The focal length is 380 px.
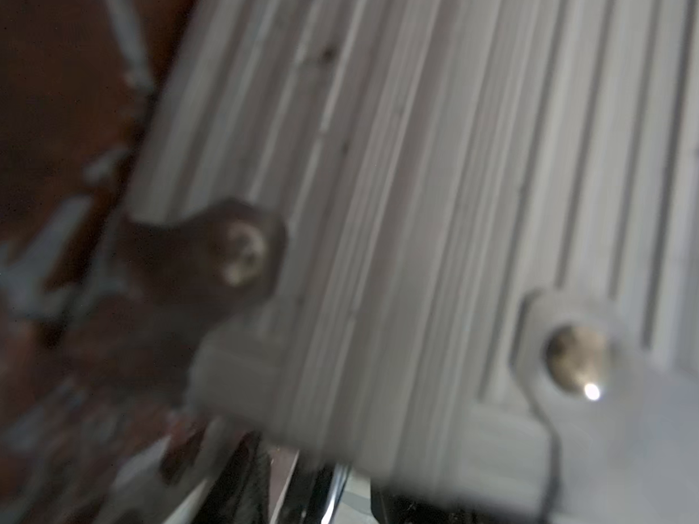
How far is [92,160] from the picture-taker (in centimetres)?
4.2

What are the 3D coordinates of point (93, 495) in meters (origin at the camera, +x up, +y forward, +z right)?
(-0.028, 0.056, -0.033)

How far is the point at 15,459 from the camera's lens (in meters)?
0.043

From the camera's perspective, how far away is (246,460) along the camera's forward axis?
86mm

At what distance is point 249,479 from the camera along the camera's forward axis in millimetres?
83

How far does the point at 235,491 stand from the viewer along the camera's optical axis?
78 millimetres

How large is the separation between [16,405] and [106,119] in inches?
1.09

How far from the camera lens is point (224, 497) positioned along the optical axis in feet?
0.249

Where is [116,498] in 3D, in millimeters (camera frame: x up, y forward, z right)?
(-31, 60, -33)

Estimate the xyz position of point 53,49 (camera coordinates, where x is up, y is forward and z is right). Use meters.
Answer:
(0.017, 0.034, -0.025)

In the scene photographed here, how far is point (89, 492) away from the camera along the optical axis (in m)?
0.055

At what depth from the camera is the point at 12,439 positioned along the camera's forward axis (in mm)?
42

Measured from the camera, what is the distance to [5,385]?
3.9 centimetres

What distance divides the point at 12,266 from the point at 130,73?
0.070 ft
